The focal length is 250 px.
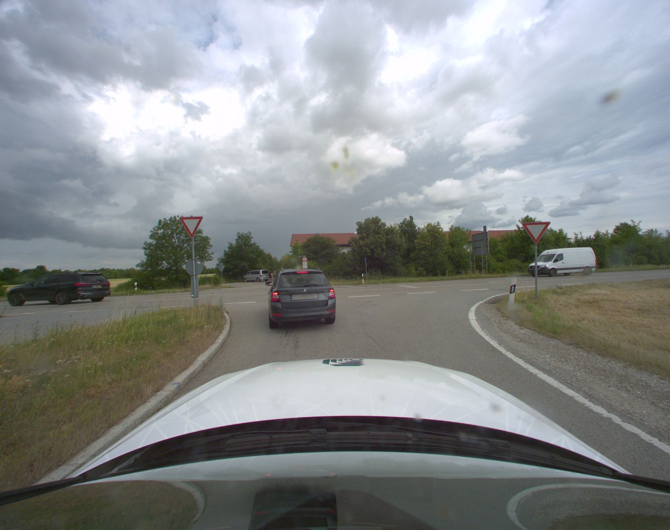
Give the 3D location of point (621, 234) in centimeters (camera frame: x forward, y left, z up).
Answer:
(3975, -4467, 450)

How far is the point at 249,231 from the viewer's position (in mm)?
47775

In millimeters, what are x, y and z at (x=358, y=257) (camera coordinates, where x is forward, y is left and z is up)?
(31987, -2423, 779)

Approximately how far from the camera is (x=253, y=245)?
46711mm

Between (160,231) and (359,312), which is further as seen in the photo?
(160,231)

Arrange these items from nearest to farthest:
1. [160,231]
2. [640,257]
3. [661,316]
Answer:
[661,316]
[160,231]
[640,257]

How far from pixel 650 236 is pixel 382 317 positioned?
5735 cm

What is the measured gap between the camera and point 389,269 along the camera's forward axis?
3749cm

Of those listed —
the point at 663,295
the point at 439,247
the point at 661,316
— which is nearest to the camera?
the point at 661,316

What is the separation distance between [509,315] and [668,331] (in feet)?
8.78

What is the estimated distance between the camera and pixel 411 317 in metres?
7.05

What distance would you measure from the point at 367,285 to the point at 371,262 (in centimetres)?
1179

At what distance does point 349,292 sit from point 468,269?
24.1 metres

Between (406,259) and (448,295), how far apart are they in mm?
29852

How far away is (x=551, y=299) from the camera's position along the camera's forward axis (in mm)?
8734

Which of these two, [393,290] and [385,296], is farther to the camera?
[393,290]

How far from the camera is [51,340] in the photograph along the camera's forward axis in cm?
459

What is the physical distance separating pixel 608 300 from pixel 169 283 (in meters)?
35.0

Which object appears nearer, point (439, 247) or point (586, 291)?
point (586, 291)

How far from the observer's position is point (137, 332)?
4.96 meters

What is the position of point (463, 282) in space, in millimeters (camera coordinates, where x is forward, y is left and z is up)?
(20308, -10013, -1492)

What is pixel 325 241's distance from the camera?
38.1 m

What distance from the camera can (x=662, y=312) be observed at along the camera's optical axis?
6649 mm
